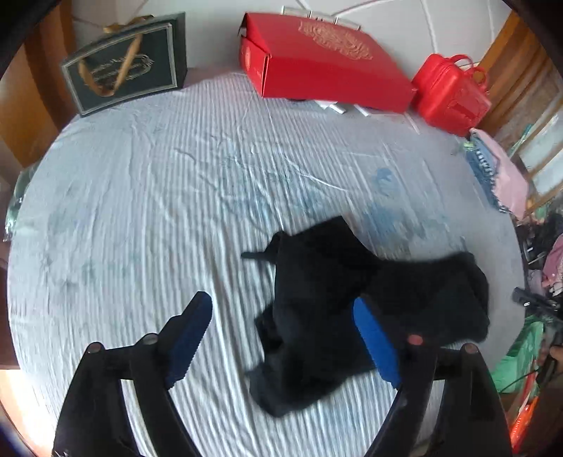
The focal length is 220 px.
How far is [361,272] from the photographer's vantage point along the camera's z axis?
0.256 metres

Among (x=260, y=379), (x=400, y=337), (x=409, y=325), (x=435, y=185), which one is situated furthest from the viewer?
(x=435, y=185)

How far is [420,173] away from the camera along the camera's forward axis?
387mm

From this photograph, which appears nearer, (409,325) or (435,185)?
(409,325)

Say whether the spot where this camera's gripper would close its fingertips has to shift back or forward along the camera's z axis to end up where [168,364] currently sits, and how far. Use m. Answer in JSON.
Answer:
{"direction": "back", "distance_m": 0.071}

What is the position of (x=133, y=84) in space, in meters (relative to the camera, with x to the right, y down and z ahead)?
(-0.335, -0.342, 0.309)

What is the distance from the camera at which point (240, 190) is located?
0.957 feet

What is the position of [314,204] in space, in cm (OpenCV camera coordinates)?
(4.8, -4.4, 30.4)

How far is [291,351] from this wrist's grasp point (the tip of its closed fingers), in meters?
0.110

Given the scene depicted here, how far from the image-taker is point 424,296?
0.259 m

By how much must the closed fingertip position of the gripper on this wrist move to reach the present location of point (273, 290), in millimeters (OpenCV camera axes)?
(-9, 30, 118)

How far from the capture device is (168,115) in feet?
1.060

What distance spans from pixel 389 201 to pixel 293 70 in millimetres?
290

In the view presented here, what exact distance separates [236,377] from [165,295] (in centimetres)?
12.7

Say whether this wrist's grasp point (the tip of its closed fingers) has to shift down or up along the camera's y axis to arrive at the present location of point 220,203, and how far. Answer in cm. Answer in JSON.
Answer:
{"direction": "up", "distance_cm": 7.7}

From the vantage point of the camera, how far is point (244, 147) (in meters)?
0.322

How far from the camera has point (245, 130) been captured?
1.101 feet

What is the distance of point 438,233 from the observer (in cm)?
33.3

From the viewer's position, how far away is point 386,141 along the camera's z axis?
1.321 ft

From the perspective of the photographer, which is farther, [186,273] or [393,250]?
[393,250]

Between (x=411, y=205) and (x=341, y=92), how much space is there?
0.271 m

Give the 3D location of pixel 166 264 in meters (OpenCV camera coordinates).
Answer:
(-0.140, 0.036, 0.237)

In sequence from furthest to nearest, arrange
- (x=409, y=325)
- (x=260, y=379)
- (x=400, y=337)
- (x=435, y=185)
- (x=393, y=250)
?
(x=435, y=185) > (x=393, y=250) > (x=409, y=325) > (x=260, y=379) > (x=400, y=337)

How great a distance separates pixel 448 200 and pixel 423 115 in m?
0.308

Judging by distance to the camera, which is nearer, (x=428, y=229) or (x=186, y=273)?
(x=186, y=273)

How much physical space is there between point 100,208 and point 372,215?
423mm

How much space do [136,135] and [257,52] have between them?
28.0 centimetres
